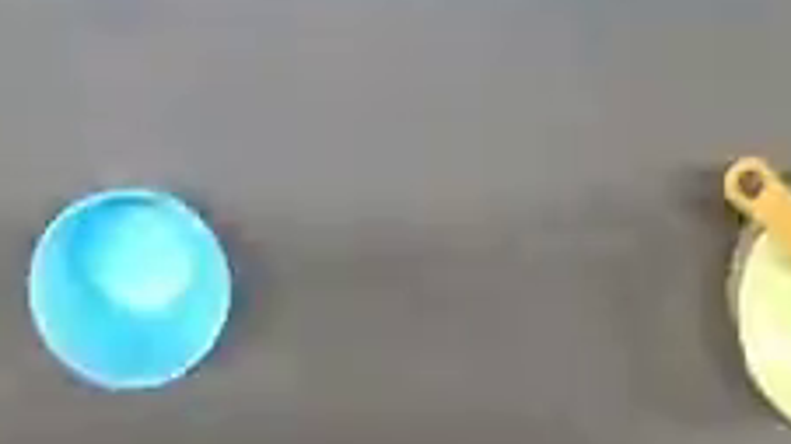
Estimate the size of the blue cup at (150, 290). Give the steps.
Actual span ≈ 8.2 cm
Edge pixels: (29, 290), (229, 290)
Span in the image = 229 − 29 = 200 px
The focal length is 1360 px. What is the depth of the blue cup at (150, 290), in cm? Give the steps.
Depth = focal length × actual span ÷ span in the image = 1360 × 8.2 ÷ 200 = 55.8 cm
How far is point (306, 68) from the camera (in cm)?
57.9
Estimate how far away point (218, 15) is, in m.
0.575
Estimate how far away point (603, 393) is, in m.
0.607
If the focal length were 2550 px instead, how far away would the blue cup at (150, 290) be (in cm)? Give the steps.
Depth = focal length × actual span ÷ span in the image = 2550 × 8.2 ÷ 200 = 104.5 cm
